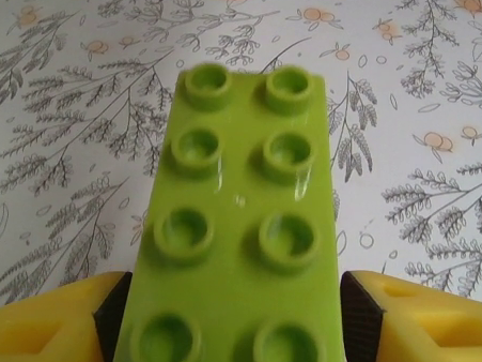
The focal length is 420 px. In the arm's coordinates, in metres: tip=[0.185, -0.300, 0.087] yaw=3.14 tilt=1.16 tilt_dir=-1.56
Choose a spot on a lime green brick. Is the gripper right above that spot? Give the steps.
Lime green brick: pixel (231, 224)
Where the gripper would land: (238, 291)
Offset right in the picture ≈ 0.000 m
Offset up in the picture ≈ -0.002 m
Picture right, in the arm's axes = (cos(yaw), sin(yaw)) = (cos(3.14), sin(3.14)) = (-1.000, 0.002)
Picture up, in the arm's axes = (-sin(yaw), cos(yaw)) = (-0.002, -1.000)
Move = offset right × picture right + offset up × picture up = 0.000 × (-1.000, 0.002) + (-0.002) × (-0.002, -1.000) = (0.000, 0.002) m
New position = tip + move = (0.185, -0.300) + (0.000, 0.002) = (0.185, -0.298) m
Length of the move = √(0.000² + 0.002²) = 0.002 m
Lined up (within 0.02 m)? 0.002 < 0.02, so yes
